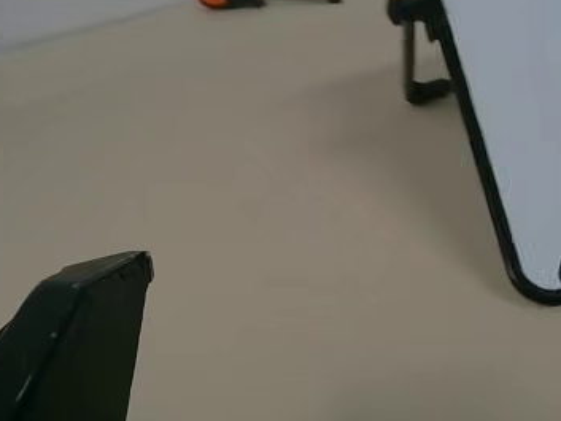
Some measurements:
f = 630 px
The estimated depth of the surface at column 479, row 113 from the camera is 9.1 in.
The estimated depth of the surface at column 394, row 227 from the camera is 10.2 in.
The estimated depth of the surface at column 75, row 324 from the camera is 2.8 in.
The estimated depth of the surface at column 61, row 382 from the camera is 2.7 in.
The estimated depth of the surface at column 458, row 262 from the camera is 9.2 in.
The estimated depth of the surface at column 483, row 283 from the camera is 8.7 in.
